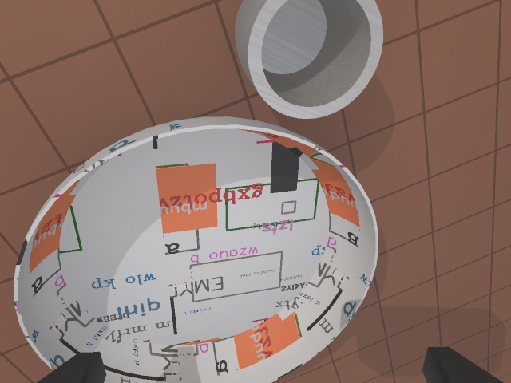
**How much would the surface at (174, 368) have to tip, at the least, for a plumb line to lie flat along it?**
26°

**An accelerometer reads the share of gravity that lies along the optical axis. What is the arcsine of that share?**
56°

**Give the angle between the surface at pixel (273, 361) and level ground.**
77°

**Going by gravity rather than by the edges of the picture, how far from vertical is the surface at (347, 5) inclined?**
2°

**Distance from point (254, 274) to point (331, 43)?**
9.3 cm

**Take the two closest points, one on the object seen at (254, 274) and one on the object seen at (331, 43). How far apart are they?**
0.6 cm

